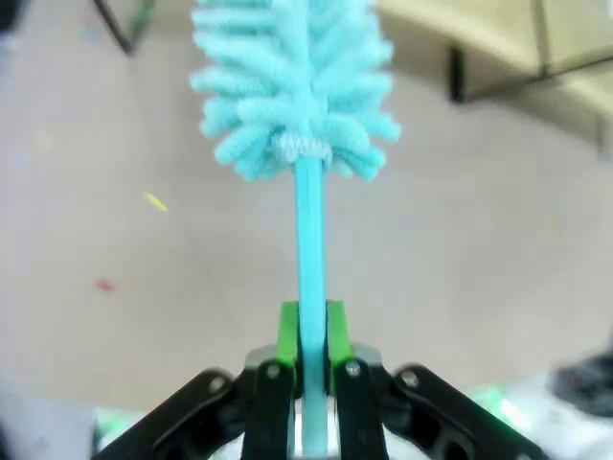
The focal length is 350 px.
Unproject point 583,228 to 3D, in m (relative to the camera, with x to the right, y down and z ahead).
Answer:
(0.514, -0.013, 0.504)

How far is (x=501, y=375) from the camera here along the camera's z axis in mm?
494

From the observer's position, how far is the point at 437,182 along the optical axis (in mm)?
416

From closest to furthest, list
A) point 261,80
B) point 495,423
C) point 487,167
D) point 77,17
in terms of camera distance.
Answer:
1. point 495,423
2. point 261,80
3. point 77,17
4. point 487,167

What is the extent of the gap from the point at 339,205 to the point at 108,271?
10.62 inches

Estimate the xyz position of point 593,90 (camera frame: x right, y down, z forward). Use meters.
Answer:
(0.326, -0.166, 0.274)

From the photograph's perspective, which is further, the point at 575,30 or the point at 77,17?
the point at 77,17

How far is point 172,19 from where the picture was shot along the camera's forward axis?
0.32 meters

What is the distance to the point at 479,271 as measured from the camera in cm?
44.9

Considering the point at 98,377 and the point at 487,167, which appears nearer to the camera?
the point at 98,377

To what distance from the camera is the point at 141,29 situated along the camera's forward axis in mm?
314

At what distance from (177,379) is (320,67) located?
382mm

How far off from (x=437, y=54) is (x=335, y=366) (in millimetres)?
436

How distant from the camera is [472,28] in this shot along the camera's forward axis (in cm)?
23.2

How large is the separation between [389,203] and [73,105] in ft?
1.27

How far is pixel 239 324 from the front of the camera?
0.38 metres

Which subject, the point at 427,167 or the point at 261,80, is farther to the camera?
the point at 427,167

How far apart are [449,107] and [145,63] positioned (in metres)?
0.38

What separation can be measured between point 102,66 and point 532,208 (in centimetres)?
61.5

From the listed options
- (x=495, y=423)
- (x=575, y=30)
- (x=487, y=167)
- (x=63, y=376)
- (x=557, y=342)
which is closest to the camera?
(x=495, y=423)

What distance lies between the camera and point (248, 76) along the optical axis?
107mm

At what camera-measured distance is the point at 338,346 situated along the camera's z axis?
11.7cm

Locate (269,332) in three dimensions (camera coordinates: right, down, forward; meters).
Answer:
(-0.044, 0.111, 0.390)
